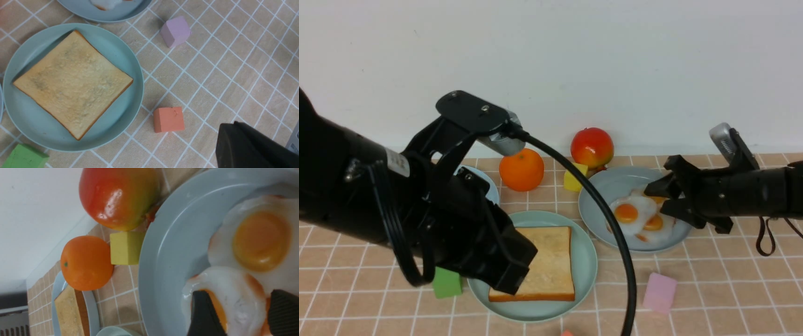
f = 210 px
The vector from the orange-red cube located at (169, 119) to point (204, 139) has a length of 8.3 cm.
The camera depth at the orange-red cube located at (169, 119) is 30.2 cm.
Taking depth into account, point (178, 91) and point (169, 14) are 14.6 cm apart.
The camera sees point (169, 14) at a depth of 39.0 cm.
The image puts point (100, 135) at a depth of 30.2 cm.
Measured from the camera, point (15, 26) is 32.0 cm away.
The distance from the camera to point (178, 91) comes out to 35.3 cm.
